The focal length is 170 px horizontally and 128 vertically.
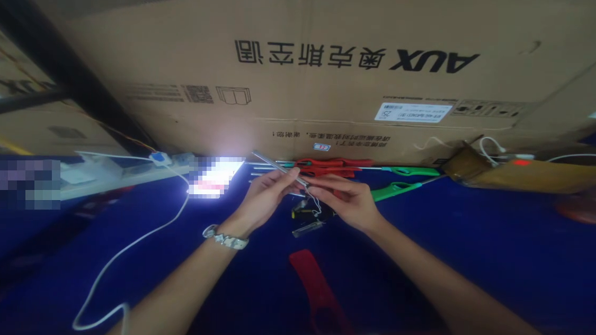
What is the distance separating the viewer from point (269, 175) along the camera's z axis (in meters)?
0.275

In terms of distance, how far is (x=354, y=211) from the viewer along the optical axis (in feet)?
0.756

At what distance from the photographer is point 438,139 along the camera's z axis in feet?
1.357

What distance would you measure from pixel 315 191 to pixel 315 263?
0.155 meters

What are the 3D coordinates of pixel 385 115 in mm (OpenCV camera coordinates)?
(183, -146, 352)

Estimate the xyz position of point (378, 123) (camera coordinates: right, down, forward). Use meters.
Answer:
(0.180, -0.129, 0.375)

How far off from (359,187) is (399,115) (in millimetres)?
250

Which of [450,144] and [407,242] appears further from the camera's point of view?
[450,144]

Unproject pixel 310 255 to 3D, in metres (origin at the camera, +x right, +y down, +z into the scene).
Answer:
(0.020, 0.188, 0.280)

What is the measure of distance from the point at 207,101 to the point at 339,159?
0.354 meters

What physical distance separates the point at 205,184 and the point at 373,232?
0.370 metres

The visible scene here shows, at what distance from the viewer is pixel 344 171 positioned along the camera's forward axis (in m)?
0.429

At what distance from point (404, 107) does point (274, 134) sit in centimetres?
28.7

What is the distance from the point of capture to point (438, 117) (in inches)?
14.05

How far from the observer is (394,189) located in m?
0.406

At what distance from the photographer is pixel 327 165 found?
443 millimetres

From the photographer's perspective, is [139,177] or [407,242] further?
[139,177]

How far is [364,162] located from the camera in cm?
47.9

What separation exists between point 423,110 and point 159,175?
592 millimetres

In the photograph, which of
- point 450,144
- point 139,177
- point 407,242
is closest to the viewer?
point 407,242

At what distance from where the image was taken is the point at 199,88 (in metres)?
0.313

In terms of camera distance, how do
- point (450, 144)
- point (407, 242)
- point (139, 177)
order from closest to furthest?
point (407, 242)
point (139, 177)
point (450, 144)
